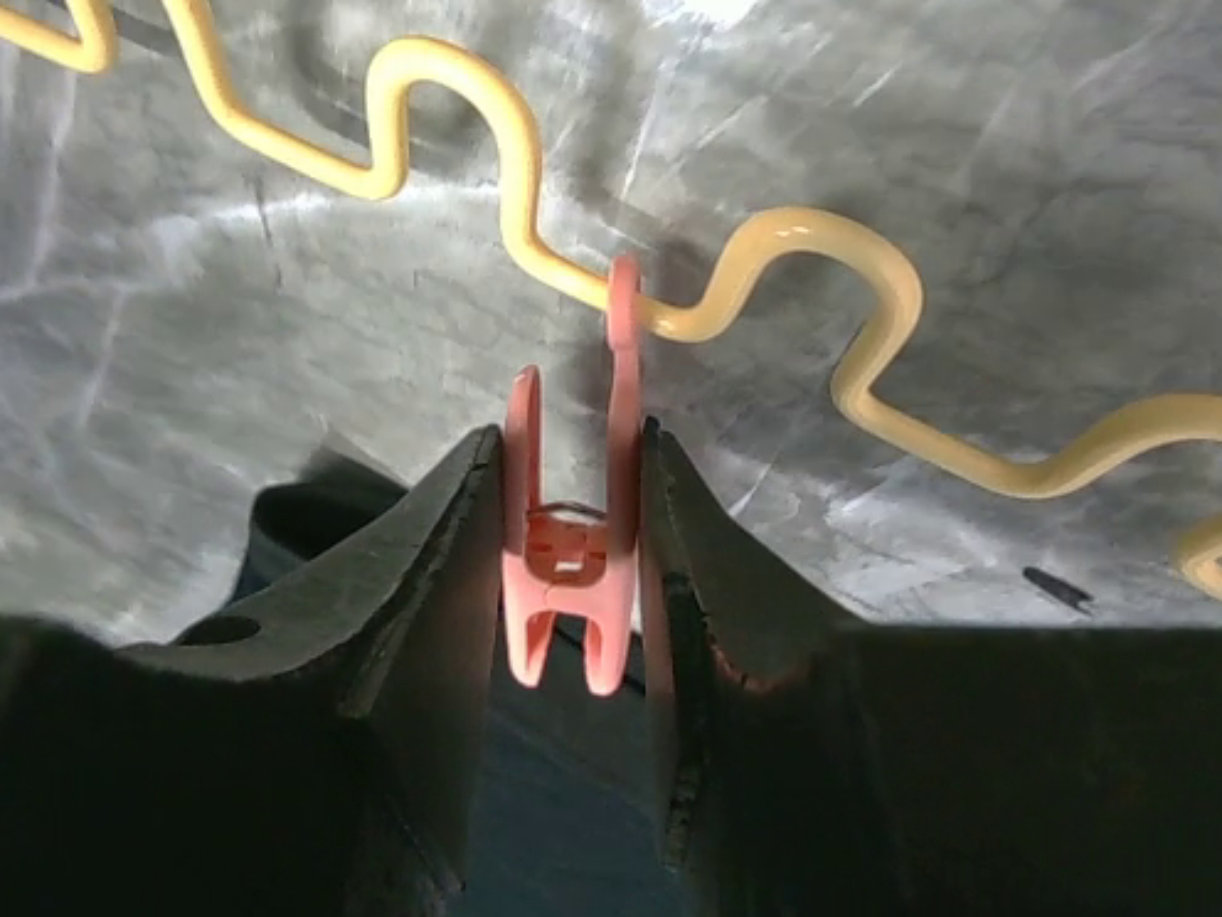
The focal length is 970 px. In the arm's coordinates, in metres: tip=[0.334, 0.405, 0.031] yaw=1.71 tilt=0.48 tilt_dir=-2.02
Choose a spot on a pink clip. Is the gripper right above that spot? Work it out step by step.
Pink clip: at (567, 550)
Going straight down, the gripper lands at: (606, 398)
Error right in the image ≈ 0.003 m
Error up in the image ≈ -0.014 m
Image right, in the arm's axes = (cos(yaw), sin(yaw)) = (cos(1.71), sin(1.71)) = (-0.139, 0.990)
Image up, in the arm's axes = (-sin(yaw), cos(yaw)) = (-0.990, -0.139)
Move = error right * image right + error up * image up = 0.003 * (-0.139, 0.990) + (-0.014) * (-0.990, -0.139) = (0.013, 0.005) m
Target = tip + move = (0.334, 0.405) + (0.013, 0.005) = (0.347, 0.410) m
Length of the move = sqrt(0.013^2 + 0.005^2) = 0.014 m
Lined up (within 0.02 m)? 0.014 < 0.02, so yes
